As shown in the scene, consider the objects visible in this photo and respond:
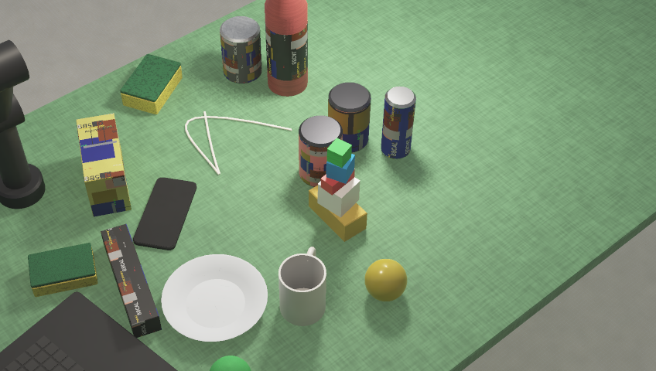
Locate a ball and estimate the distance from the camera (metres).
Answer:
(385, 280), 1.547 metres

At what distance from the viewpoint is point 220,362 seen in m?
1.447

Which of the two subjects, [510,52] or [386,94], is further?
[510,52]

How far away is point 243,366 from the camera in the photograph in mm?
1447

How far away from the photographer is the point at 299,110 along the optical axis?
1872mm

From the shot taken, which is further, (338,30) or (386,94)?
(338,30)

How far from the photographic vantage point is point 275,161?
1786 millimetres

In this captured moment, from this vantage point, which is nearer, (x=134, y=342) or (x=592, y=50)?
(x=134, y=342)

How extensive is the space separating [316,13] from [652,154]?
71.5 centimetres

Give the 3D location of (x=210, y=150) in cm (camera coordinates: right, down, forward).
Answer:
(-21.0, -6.3, 180.2)

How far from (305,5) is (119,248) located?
1.753 feet

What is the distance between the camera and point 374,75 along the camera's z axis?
1.937m

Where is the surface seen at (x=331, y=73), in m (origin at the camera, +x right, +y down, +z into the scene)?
(0.007, -0.214, 1.938)

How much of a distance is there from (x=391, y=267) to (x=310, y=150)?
0.254 meters

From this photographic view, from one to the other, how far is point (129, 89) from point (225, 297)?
481mm

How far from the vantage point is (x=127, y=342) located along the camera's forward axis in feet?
4.997

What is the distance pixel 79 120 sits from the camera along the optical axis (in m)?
1.721

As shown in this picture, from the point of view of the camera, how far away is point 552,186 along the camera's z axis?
1.757 metres
